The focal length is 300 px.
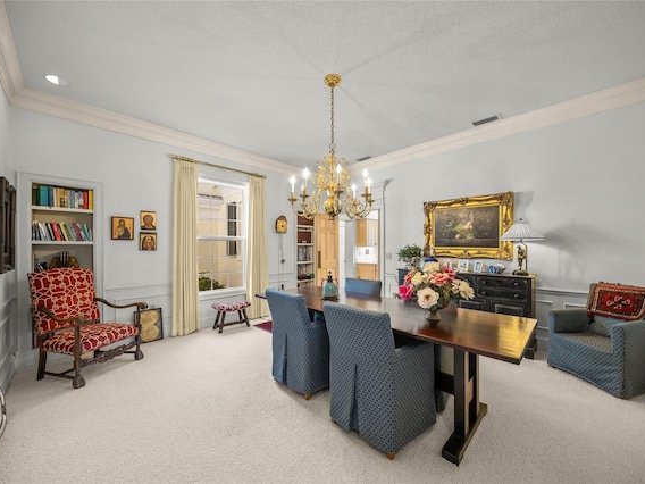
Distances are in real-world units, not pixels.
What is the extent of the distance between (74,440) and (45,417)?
0.51m

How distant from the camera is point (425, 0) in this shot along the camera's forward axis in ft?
6.55

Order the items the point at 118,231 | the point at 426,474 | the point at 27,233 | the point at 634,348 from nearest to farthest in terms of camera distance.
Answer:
the point at 426,474, the point at 634,348, the point at 27,233, the point at 118,231

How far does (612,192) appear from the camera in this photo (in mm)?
3174

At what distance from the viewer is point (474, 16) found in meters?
2.12

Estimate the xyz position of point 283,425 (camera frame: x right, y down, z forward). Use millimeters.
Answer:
(-287, 1374, 2251)

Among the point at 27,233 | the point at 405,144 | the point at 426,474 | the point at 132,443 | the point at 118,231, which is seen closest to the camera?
the point at 426,474

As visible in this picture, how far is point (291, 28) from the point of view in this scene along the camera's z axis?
7.49 ft

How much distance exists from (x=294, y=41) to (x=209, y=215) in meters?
3.42

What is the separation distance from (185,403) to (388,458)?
1732 millimetres

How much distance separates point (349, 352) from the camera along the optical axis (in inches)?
81.3

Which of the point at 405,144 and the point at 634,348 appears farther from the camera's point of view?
the point at 405,144

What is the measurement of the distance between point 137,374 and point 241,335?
145 centimetres

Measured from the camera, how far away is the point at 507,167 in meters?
3.95

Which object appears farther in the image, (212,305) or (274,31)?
(212,305)

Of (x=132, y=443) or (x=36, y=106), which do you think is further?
(x=36, y=106)

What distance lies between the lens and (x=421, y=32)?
2.29m

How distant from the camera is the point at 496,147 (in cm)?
404

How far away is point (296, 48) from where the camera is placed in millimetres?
2488

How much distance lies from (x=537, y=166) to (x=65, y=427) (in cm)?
538

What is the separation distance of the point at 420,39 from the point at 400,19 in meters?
0.30

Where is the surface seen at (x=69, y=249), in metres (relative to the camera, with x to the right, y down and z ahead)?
(-3.11, 0.09, 3.81)

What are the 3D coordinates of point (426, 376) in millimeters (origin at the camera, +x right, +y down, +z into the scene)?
(718, 923, 2024)
